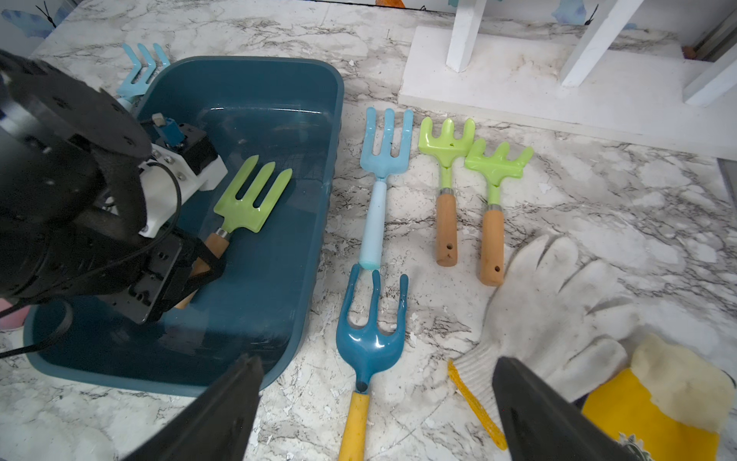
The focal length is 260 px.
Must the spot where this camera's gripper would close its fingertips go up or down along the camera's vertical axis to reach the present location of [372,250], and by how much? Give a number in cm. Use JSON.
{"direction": "up", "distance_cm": 2.8}

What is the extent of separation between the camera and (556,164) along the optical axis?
33.9cm

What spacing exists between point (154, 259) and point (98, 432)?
190 mm

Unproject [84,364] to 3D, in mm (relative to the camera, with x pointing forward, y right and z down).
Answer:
(215, -239, 106)

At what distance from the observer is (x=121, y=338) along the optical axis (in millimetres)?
268

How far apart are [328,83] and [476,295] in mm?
300

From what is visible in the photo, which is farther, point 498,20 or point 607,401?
point 498,20

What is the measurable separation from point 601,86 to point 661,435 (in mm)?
386

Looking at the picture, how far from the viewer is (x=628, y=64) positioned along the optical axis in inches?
14.76

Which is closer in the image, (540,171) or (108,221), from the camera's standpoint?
(108,221)

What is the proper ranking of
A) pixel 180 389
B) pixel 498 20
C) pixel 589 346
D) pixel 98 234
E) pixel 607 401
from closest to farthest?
pixel 98 234, pixel 180 389, pixel 607 401, pixel 589 346, pixel 498 20

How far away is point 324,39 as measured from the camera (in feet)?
1.466

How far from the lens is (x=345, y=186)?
0.340 meters

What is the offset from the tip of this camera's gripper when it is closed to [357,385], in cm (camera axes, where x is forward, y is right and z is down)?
(15.0, -1.3, 8.8)

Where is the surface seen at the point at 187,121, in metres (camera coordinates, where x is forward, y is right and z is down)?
(0.355, -0.252, -0.138)

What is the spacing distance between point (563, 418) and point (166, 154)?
0.940 feet

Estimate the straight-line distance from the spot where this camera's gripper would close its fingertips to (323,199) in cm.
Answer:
18.2

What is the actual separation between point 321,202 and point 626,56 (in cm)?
49.4

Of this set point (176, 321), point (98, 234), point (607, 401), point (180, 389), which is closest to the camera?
point (98, 234)

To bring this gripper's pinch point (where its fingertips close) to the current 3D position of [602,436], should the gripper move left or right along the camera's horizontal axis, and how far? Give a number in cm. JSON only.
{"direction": "right", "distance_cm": 5.4}

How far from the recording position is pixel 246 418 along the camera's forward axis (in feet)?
0.286

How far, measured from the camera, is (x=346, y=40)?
444 millimetres

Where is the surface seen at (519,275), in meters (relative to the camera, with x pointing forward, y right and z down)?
(0.283, 0.163, 0.048)

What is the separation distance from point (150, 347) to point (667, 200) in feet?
1.993

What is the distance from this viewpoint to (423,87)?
377 mm

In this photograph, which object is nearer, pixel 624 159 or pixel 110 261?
pixel 110 261

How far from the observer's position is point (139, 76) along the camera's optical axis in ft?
1.373
